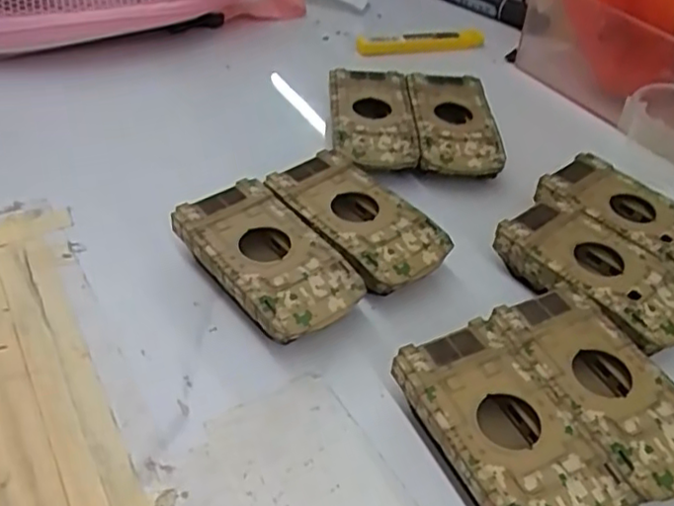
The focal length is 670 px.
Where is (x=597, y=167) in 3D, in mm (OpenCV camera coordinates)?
(148, -49, 381)

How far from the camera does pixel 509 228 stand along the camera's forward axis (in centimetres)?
33.4

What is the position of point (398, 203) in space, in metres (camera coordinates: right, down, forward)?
(0.032, -0.026, 0.346)

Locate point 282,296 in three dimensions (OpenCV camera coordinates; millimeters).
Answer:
(-24, 19, 293)

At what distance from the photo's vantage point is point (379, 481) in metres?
0.26

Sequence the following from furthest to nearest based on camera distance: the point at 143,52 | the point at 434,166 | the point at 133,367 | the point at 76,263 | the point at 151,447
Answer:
the point at 143,52
the point at 434,166
the point at 76,263
the point at 133,367
the point at 151,447

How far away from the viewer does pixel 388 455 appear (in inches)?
10.64

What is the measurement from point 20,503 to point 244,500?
0.08 m

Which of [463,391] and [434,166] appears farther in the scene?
[434,166]

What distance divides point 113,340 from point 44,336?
29mm

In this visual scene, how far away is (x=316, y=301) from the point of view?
0.29 meters

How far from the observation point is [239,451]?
264mm

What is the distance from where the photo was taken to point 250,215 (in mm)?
330

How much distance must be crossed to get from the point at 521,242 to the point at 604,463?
0.389 ft

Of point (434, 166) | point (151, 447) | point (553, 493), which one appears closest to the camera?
point (553, 493)

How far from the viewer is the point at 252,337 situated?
30.5 centimetres

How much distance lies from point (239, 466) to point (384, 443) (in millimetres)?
59

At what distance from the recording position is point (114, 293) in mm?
320

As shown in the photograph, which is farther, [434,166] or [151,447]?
[434,166]

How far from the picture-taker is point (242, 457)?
0.26m

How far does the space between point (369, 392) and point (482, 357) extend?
2.04 inches

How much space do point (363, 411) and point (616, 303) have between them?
126 mm

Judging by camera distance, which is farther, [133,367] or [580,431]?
[133,367]
